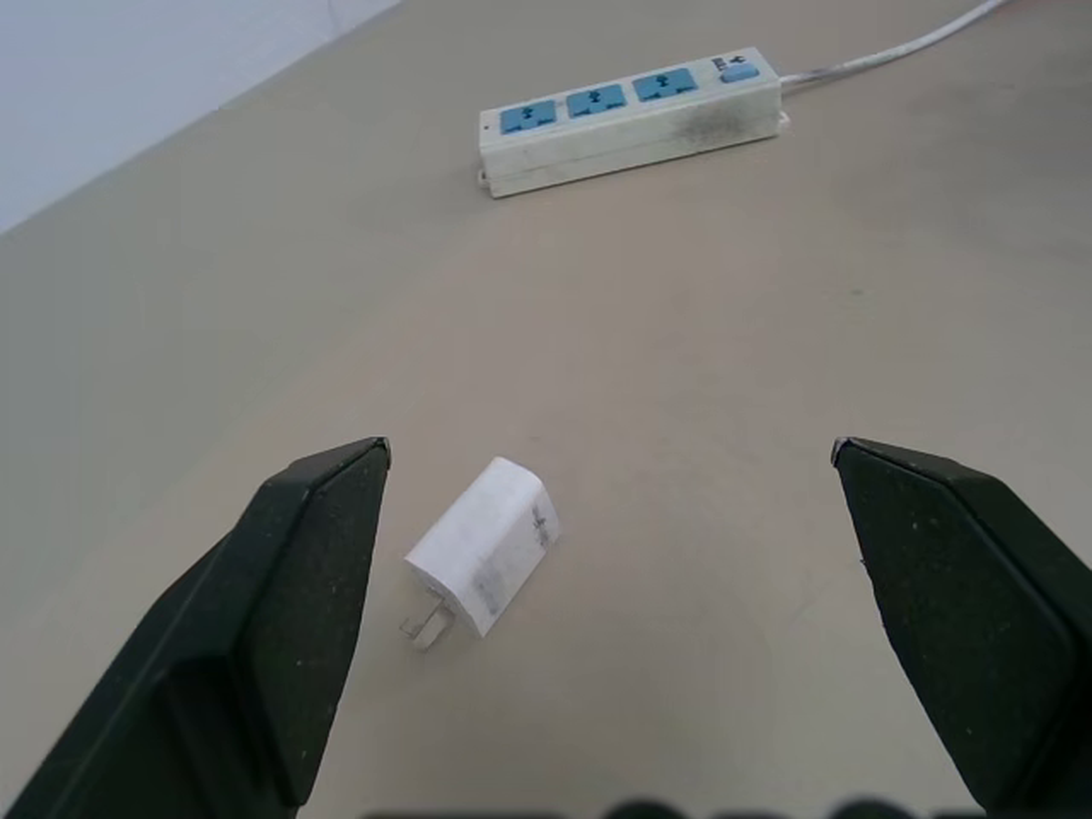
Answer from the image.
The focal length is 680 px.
- Report the longest visible dimension of the power strip. Give it in centimetres.
- 17 centimeters
- How far does the power strip lie from the point of view of this shot (centimetres)?
- 37 centimeters
